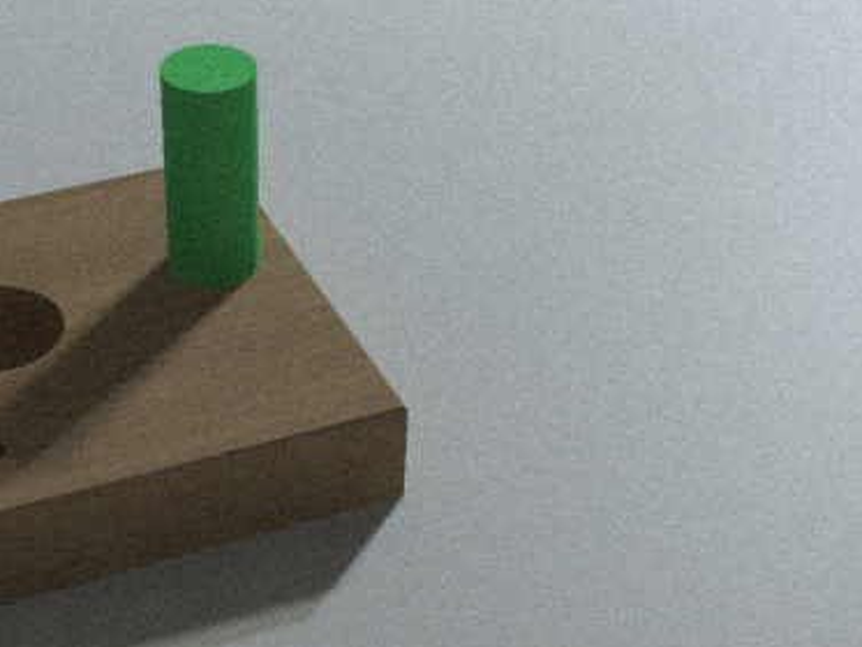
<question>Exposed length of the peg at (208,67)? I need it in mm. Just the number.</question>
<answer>31</answer>
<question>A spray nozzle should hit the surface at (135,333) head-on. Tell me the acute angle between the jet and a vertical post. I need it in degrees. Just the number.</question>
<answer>0</answer>
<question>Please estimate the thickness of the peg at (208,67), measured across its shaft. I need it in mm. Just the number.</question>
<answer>13</answer>
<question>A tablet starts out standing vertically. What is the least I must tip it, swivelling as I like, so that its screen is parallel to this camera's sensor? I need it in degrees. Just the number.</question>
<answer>36</answer>
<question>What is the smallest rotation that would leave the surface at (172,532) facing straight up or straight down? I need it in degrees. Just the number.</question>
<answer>90</answer>
